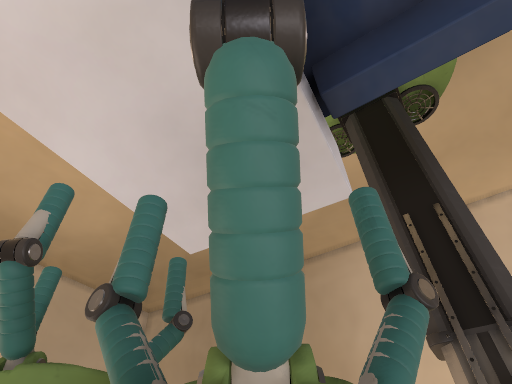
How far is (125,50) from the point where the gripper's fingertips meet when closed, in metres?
0.13

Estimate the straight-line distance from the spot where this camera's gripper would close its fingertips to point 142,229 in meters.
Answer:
0.06

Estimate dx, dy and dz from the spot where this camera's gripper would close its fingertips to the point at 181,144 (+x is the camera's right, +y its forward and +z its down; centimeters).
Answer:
(-5.9, 12.2, -2.1)

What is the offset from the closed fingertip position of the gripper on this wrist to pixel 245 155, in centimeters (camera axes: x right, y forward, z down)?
(-0.1, -9.1, 1.2)

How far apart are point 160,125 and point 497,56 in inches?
50.09

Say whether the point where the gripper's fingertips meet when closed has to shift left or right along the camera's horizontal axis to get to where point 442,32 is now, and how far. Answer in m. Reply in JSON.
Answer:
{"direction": "right", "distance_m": 0.133}

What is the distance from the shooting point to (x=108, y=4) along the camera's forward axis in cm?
18.0

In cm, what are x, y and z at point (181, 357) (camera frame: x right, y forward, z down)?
(-47.8, 204.5, 106.3)

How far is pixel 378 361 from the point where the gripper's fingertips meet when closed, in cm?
8.5

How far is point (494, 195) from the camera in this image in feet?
5.18

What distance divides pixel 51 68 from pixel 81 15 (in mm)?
44

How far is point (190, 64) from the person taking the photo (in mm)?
207

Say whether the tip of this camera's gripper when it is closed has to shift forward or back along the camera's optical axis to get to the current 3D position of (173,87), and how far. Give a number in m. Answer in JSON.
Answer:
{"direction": "forward", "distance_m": 0.087}

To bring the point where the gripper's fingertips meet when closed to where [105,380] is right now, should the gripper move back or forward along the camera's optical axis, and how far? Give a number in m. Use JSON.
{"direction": "forward", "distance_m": 0.023}

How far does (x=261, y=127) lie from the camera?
4.1 cm

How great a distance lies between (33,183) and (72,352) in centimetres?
108.7

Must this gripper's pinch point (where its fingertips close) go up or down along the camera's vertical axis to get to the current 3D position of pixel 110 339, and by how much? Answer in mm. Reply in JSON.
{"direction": "down", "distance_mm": 64}

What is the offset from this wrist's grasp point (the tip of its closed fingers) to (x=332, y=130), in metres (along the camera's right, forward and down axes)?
(0.231, 0.831, -0.169)

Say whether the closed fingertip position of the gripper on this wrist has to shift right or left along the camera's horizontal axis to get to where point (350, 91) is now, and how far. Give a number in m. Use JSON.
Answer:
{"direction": "right", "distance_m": 0.077}

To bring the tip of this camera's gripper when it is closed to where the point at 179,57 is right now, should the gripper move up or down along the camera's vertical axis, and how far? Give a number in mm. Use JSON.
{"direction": "up", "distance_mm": 69}
